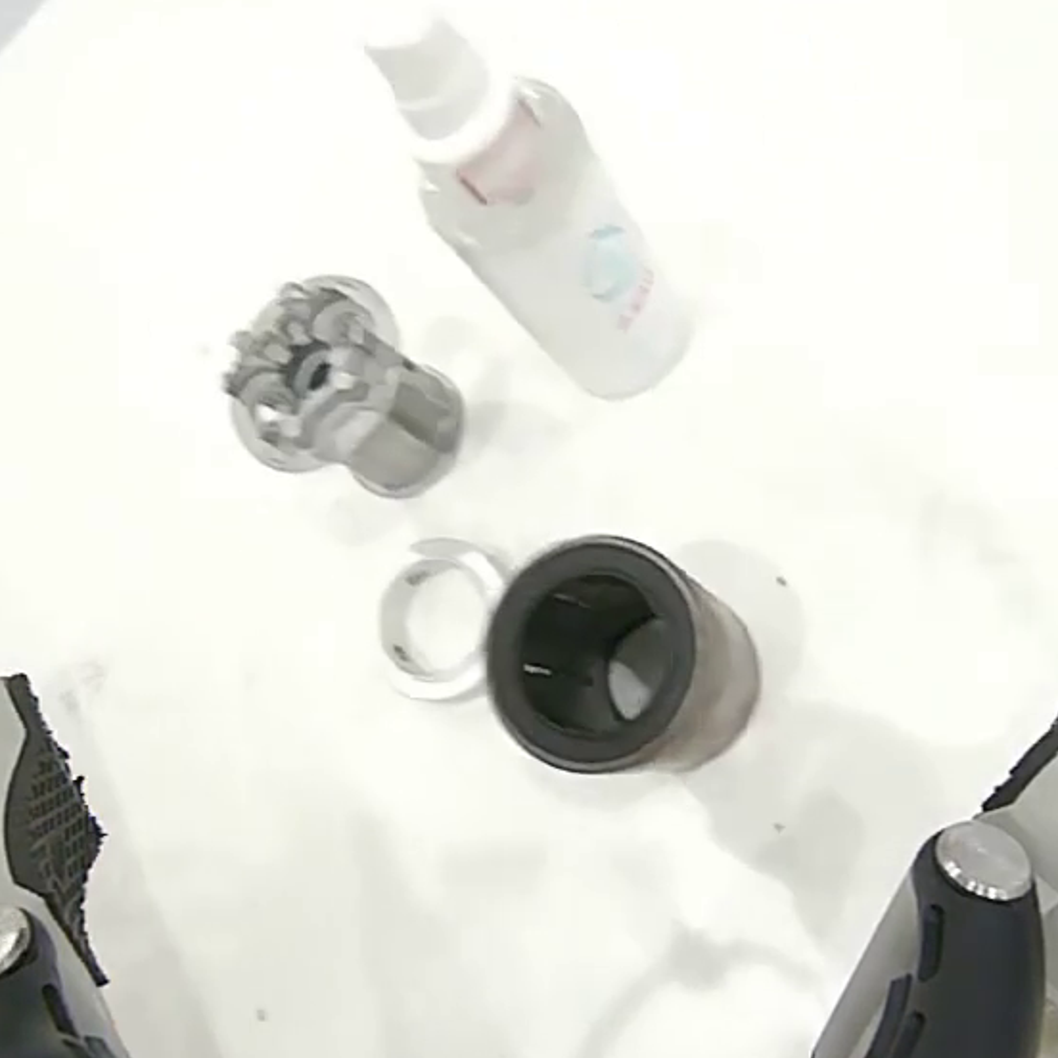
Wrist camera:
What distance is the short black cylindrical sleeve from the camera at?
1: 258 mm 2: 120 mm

1

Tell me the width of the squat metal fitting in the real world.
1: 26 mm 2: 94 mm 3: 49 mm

3

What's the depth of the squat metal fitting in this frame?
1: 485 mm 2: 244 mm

2

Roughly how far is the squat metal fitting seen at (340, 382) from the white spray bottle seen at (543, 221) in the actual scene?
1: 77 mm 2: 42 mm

1

